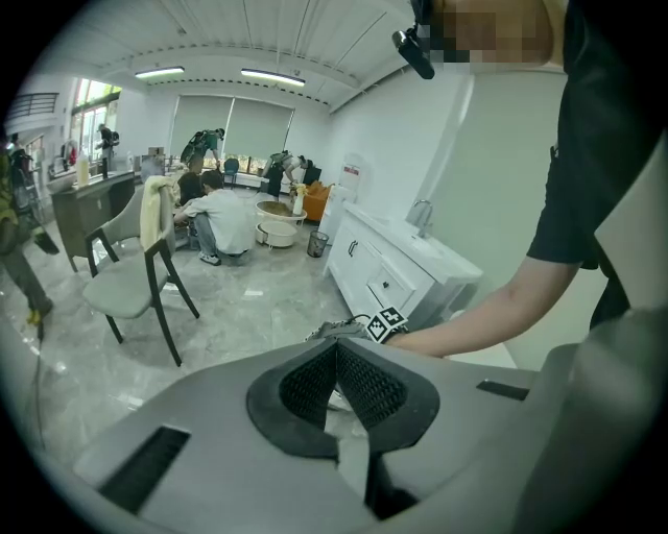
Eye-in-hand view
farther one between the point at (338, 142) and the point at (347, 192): point at (338, 142)
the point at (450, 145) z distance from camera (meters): 1.03
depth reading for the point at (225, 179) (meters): 3.66
